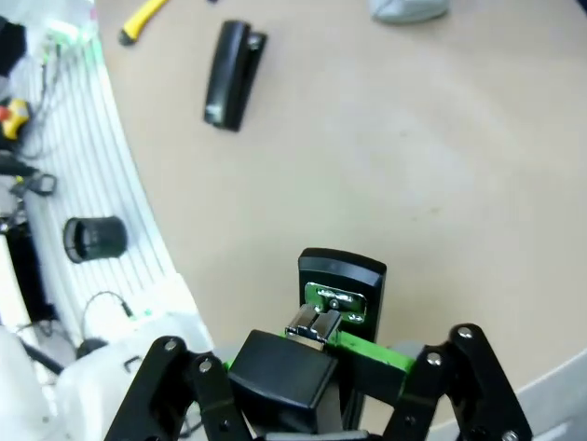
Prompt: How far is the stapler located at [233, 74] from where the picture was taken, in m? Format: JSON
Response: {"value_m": 0.320}

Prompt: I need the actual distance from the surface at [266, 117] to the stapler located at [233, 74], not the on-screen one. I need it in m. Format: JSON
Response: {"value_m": 0.058}

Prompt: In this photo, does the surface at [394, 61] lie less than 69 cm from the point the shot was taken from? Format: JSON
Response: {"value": true}

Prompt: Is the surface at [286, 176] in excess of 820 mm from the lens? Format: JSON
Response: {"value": false}

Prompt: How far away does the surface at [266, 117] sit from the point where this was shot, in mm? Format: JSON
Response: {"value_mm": 347}

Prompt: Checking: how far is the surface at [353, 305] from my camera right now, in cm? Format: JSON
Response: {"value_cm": 13.1}

